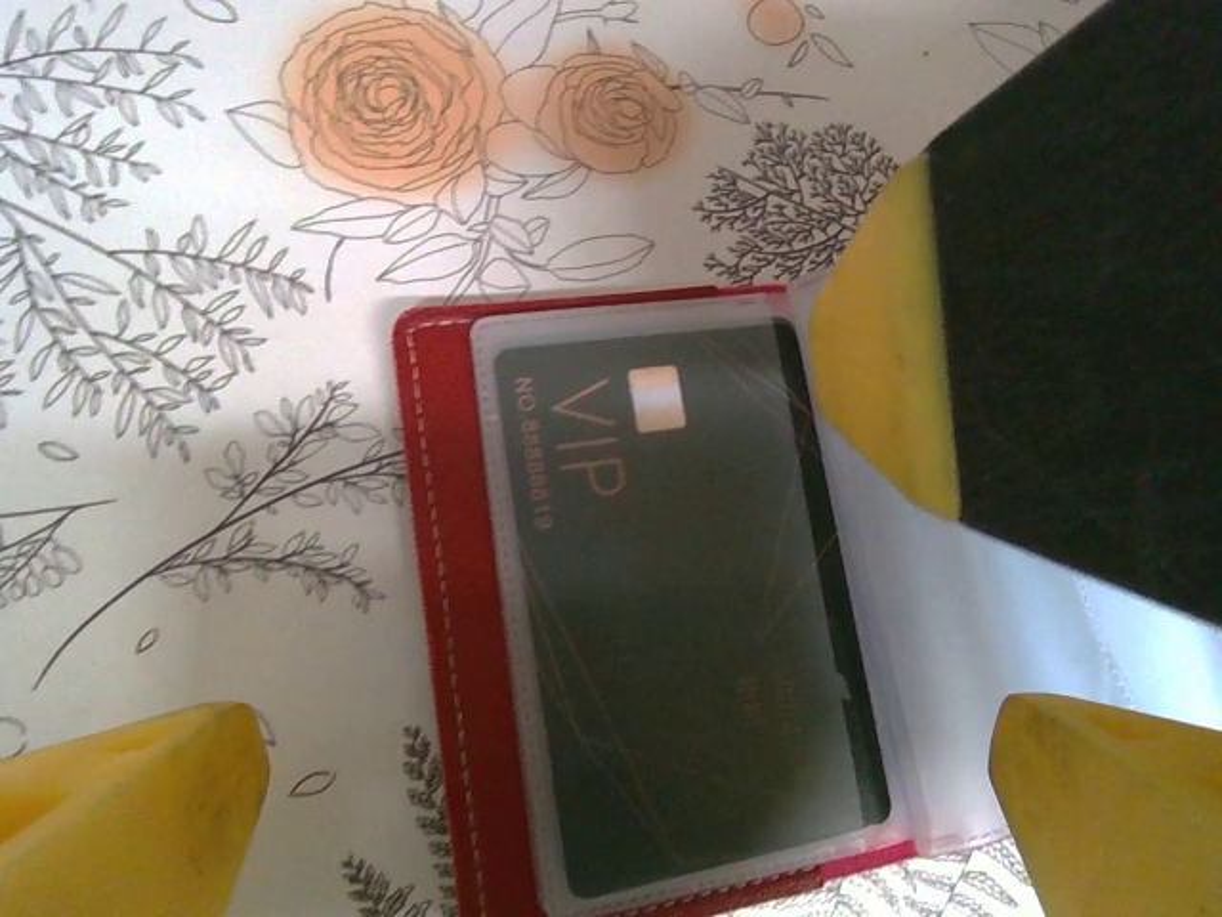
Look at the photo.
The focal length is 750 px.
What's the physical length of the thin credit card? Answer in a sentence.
The actual length of the thin credit card is close to 9.1 cm.
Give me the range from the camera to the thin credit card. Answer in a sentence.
The range from the camera to the thin credit card is 12.5 cm.
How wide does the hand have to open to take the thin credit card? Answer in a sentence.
To grasp the thin credit card, the gripper must open about 5.5 cm.
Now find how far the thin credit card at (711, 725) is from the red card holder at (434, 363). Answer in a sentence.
The distance separating the red card holder at (434, 363) and the thin credit card at (711, 725) is roughly 7.8 cm.
